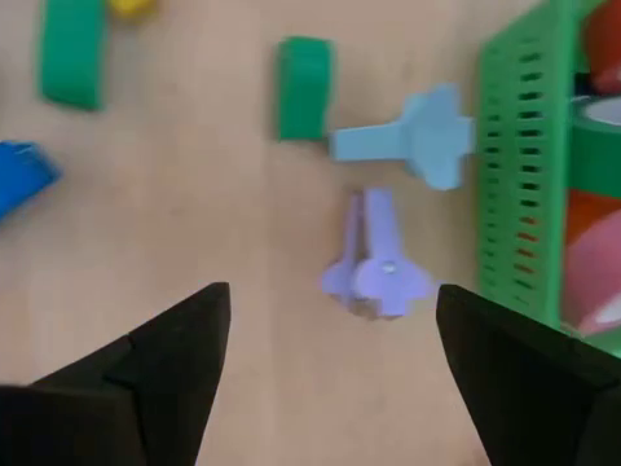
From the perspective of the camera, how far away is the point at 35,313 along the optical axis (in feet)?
0.514

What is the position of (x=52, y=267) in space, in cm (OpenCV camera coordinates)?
(-9.8, 1.3, 15.6)

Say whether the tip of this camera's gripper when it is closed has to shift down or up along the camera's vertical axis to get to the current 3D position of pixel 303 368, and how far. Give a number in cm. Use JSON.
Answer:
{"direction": "down", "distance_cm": 4.6}

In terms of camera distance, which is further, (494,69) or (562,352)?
(494,69)

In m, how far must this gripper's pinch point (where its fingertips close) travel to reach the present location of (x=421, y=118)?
0.078

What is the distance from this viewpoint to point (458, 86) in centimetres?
19.8

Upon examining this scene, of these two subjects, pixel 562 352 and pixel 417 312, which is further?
pixel 417 312

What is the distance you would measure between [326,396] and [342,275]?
0.063m

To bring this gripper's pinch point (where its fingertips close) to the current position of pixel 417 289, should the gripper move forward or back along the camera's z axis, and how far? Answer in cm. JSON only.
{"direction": "forward", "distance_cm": 5.3}

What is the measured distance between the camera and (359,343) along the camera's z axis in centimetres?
20.6

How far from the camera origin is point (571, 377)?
0.062m

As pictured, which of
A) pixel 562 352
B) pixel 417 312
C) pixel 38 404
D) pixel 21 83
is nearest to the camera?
pixel 38 404

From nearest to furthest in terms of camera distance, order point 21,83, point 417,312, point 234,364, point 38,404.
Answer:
1. point 38,404
2. point 21,83
3. point 234,364
4. point 417,312

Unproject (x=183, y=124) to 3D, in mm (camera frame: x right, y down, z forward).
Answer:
(-50, -42, 162)

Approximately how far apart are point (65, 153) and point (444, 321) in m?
0.141

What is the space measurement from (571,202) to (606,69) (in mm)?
52

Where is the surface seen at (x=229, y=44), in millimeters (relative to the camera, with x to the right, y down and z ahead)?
(-32, -73, 162)

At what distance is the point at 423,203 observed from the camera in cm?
20.4

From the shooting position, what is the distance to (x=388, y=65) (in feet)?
0.607

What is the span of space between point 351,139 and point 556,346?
11.1 cm

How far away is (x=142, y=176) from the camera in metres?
0.161

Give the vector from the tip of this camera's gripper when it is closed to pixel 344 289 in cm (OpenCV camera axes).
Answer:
(0.8, 0.7, 8.4)

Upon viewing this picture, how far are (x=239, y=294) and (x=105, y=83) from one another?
0.321 feet

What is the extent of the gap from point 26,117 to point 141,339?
0.118m

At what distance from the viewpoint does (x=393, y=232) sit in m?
0.169

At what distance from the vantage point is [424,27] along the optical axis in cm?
18.7
